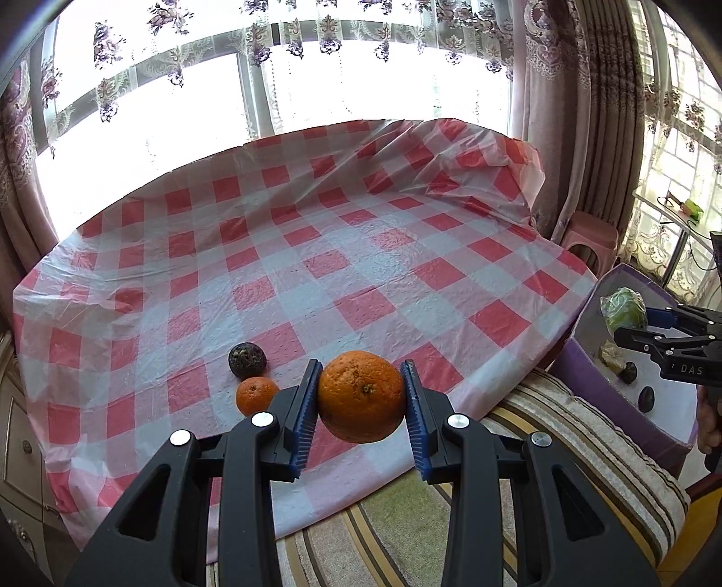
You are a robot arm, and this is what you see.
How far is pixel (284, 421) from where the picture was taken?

Around 79 millimeters.

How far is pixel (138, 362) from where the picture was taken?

Around 278 millimeters.

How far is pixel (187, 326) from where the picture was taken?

Around 324 millimeters.

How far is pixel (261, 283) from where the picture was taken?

Around 379 millimeters.

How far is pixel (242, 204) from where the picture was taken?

Around 520 millimeters.

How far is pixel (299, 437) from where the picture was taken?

Around 73 millimeters.

